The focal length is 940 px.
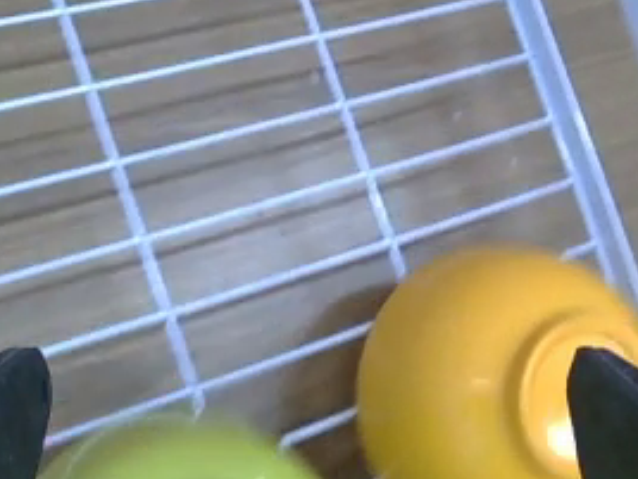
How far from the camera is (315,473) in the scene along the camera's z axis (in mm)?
357

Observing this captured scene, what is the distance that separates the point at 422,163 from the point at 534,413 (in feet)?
0.478

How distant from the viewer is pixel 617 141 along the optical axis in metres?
0.432

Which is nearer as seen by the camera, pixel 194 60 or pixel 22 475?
pixel 22 475

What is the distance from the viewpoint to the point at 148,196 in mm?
356

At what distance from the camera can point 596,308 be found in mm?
295

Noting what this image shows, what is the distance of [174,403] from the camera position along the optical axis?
1.134 feet

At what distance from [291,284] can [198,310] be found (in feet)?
0.126

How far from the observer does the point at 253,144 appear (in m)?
0.372

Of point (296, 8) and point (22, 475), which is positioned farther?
point (296, 8)

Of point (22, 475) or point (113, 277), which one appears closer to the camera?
point (22, 475)

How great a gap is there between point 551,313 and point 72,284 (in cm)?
17.0

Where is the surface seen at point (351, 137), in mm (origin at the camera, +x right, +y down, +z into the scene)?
(13, -40, 366)

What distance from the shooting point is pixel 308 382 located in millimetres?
364

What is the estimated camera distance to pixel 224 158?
0.368m

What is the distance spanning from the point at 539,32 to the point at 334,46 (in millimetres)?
84

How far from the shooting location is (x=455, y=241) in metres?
0.395

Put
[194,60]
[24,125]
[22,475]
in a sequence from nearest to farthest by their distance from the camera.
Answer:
1. [22,475]
2. [24,125]
3. [194,60]

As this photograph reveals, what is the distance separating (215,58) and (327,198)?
2.80 inches

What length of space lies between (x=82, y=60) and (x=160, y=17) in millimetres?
50

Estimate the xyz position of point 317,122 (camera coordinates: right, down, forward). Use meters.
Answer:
(0.000, -0.047, 0.383)

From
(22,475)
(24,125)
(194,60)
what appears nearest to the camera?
(22,475)

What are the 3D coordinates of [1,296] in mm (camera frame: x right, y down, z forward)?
(-112, 20, 332)
